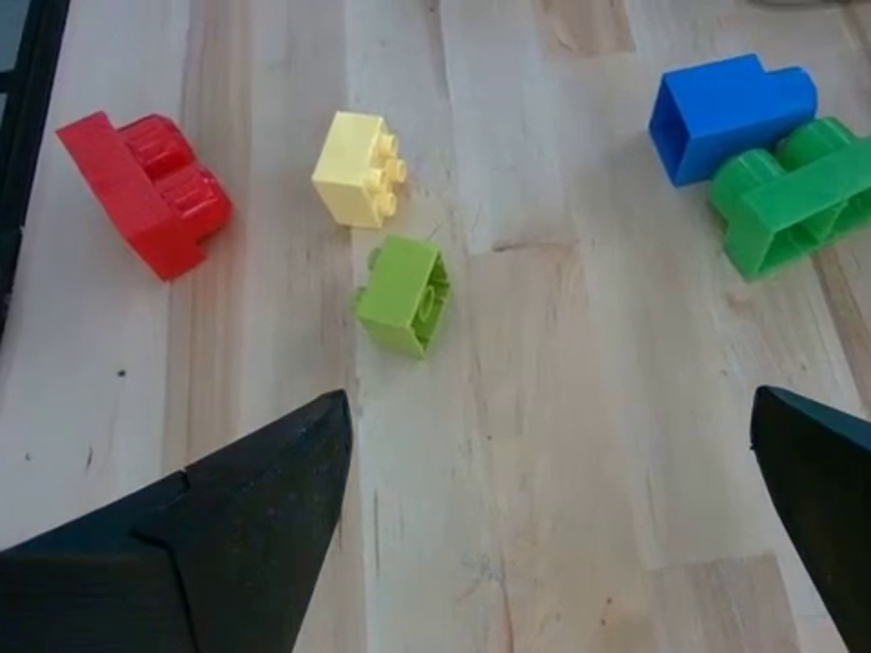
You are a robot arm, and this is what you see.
- the blue brick at pixel (732,113)_width (cm): 3.6
- the yellow brick at pixel (360,169) width (real) (cm): 3.6
- camera range to the light green brick at pixel (405,291) (cm): 19.6
- direct distance the blue brick at pixel (732,113)–the yellow brick at pixel (360,169) (cm): 13.8
- depth reading for the red brick at pixel (142,191) (cm): 21.5
